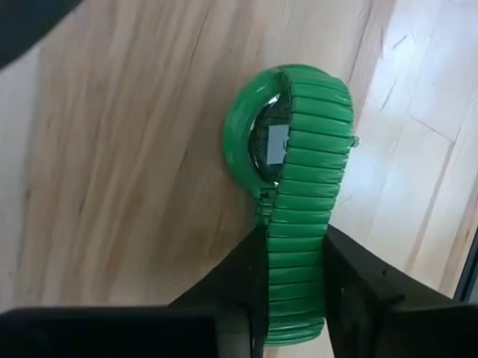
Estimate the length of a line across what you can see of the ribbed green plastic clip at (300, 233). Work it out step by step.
Actual size ~ 7.8 cm
Edges: (280, 65), (314, 339)
Apparent size = sqrt((314 - 280)**2 + (339 - 65)**2) = 276 px
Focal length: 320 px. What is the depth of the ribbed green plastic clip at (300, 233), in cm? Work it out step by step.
Depth = focal length * actual size / apparent size = 320 * 7.8 / 276 = 9.0 cm
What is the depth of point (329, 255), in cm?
8.4
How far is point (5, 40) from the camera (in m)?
0.07
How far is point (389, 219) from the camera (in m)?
0.15
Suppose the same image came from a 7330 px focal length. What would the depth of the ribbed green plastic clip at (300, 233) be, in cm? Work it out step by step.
Depth = focal length * actual size / apparent size = 7330 * 7.8 / 276 = 207.2 cm
